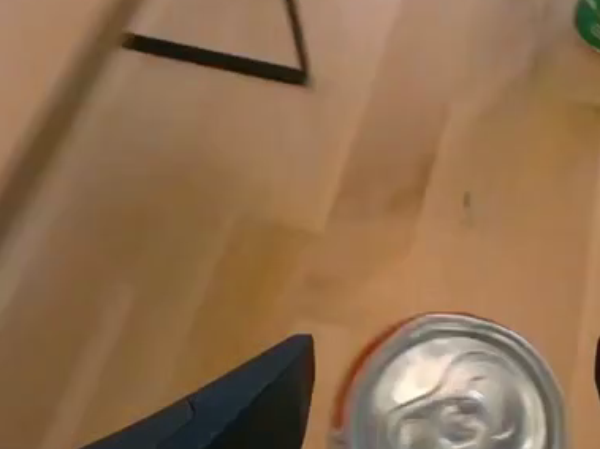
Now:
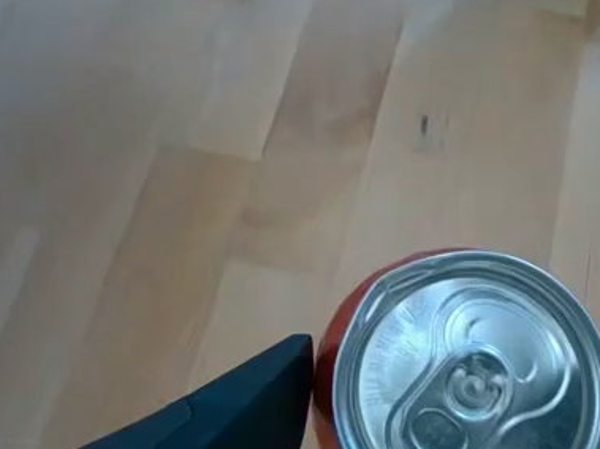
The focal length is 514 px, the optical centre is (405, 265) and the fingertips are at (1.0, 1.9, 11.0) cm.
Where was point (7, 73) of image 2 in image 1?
[117, 157]
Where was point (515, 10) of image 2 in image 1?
[546, 101]
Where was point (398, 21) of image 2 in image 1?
[444, 111]
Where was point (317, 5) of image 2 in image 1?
[373, 98]
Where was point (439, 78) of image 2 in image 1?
[479, 162]
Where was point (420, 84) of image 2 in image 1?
[464, 167]
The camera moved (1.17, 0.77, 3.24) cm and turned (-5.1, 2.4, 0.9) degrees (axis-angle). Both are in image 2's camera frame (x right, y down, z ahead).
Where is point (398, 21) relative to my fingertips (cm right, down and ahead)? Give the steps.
Same point in image 1: (444, 111)
Lens distortion: small
Corrected for the turn = (444, 111) rotated by (5.1, -2.4, -0.9) degrees = (420, 60)
Disparity in y = 60 − 21 = 39 px
Pixels from centre = 60 − 265 = -205 px
Depth = (focal length × move down − pixels from centre × move ahead) ÷ disparity = (514 × 0.77 − (-205) × 3.24) ÷ 39 = (395.78 − (-664.2)) ÷ 39 = 1059.98 ÷ 39 = 27.2 cm
Right of the camera ≈ -0.4 cm
Down from the camera ≈ -13.1 cm
From the fingertips = (right, down, depth) − fingertips = (-0.4, -13.1, 27.2) − (1.0, 1.9, 11.0) = (-1.4, -15.0, 16.2) cm
Between the fingers? no
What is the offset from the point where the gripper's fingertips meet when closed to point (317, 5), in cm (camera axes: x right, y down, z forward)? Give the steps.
Same point in image 1: (373, 98)
Lens distortion: small
Corrected for the turn = (373, 98) rotated by (5.1, -2.4, -0.9) degrees = (347, 46)
Disparity in y = 46 − 5 = 41 px
Pixels from centre = 46 − 265 = -219 px
Depth = (focal length × move down − pixels from centre × move ahead) ÷ disparity = (514 × 0.77 − (-219) × 3.24) ÷ 41 = (395.78 − (-709.56)) ÷ 41 = 1105.34 ÷ 41 = 27.0 cm
Right of the camera ≈ -4.7 cm
Down from the camera ≈ -13.8 cm
From the fingertips = (right, down, depth) − fingertips = (-4.7, -13.8, 27.0) − (1.0, 1.9, 11.0) = (-5.7, -15.7, 16.0) cm
Between the fingers? no
